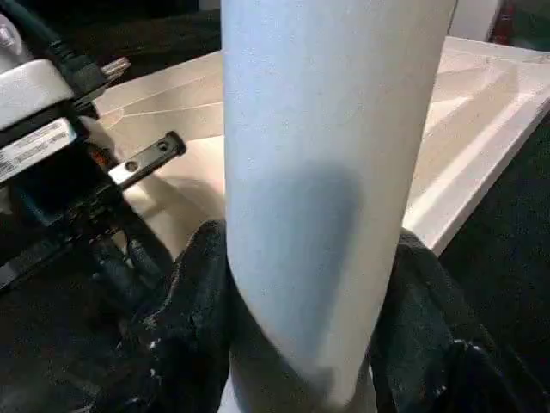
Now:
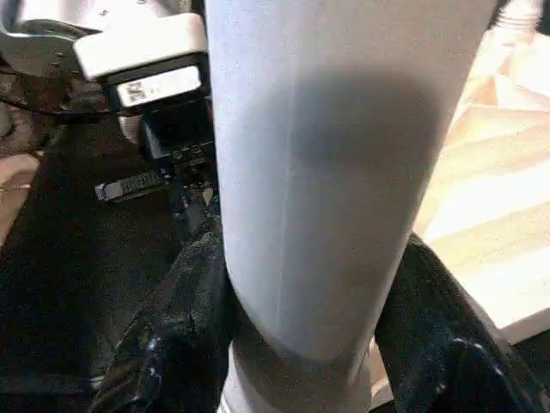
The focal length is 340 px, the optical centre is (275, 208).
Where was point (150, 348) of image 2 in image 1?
on the gripper
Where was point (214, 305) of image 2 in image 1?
on the gripper
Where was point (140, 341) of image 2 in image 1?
on the gripper
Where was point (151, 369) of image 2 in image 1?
on the gripper
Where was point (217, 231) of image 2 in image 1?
on the gripper
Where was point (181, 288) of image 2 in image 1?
on the gripper
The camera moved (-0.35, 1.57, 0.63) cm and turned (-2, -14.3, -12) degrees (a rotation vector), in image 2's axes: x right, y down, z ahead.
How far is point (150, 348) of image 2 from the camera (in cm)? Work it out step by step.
Same point in image 1: it moves with the camera, so can't triangulate
Depth by eye ≈ 5.2 cm
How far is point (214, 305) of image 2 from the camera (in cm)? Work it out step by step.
Same point in image 1: it moves with the camera, so can't triangulate
Depth by eye ≈ 6.3 cm
